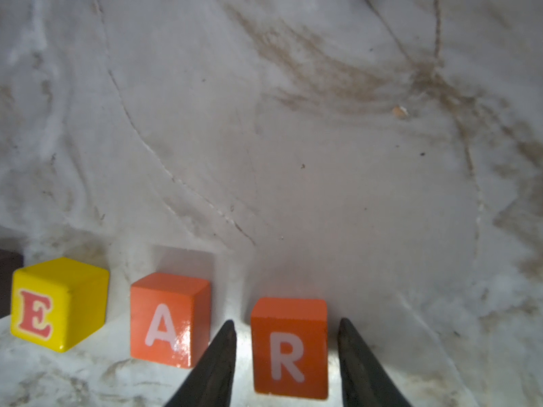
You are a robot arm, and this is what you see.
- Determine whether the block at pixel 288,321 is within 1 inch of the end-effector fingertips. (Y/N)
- Y
